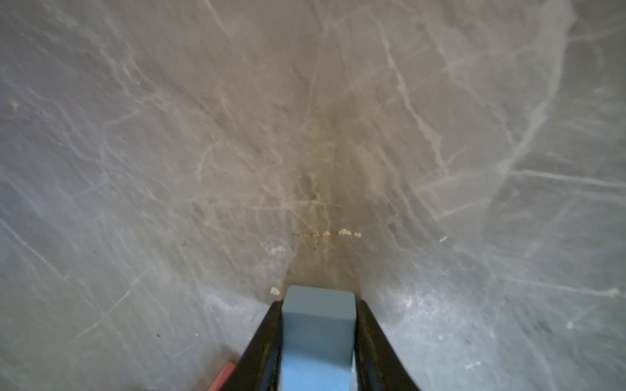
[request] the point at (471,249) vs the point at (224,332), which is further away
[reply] The point at (224,332).
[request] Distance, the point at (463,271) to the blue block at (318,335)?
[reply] 6.3 cm.
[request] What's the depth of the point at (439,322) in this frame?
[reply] 9.4 cm.
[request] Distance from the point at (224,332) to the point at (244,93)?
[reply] 10.8 cm.
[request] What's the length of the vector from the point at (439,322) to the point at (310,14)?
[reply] 12.5 cm.
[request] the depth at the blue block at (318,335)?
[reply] 8.4 cm.
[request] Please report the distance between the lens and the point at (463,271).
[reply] 8.8 cm.
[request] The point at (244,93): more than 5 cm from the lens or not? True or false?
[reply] True.
